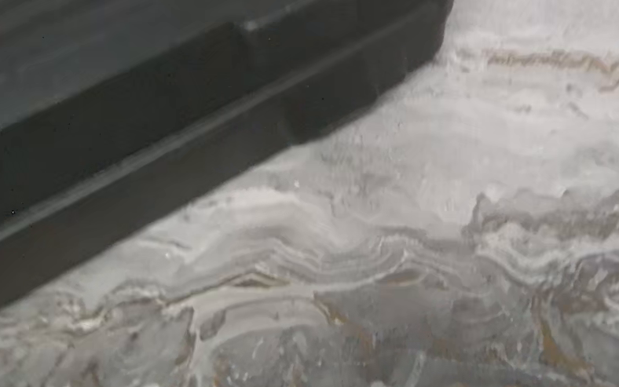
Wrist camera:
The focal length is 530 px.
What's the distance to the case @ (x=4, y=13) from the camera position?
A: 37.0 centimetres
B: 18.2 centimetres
B

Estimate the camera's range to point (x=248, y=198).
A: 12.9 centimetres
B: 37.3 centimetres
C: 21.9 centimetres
C

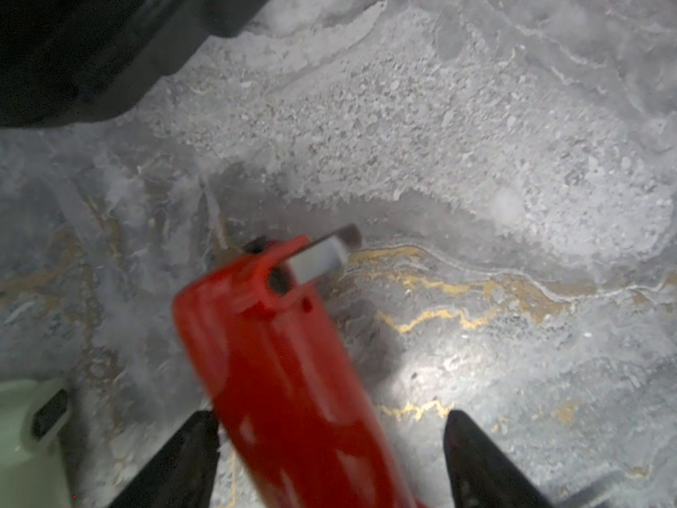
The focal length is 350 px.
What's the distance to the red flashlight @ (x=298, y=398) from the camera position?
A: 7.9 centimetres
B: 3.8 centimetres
A

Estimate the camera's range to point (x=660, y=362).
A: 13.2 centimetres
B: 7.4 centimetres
A

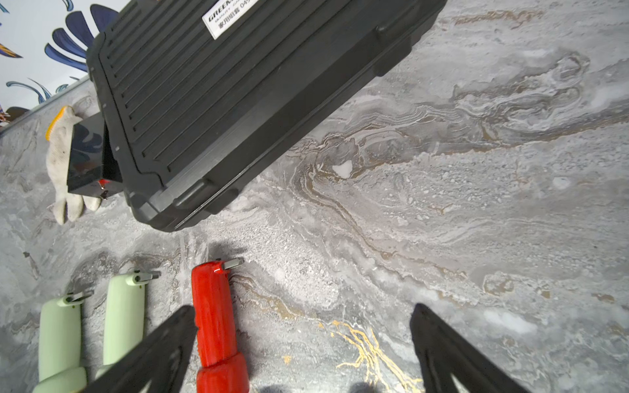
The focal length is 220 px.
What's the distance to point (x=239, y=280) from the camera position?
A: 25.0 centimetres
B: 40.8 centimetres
A

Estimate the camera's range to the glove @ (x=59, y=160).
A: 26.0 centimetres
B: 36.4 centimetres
B

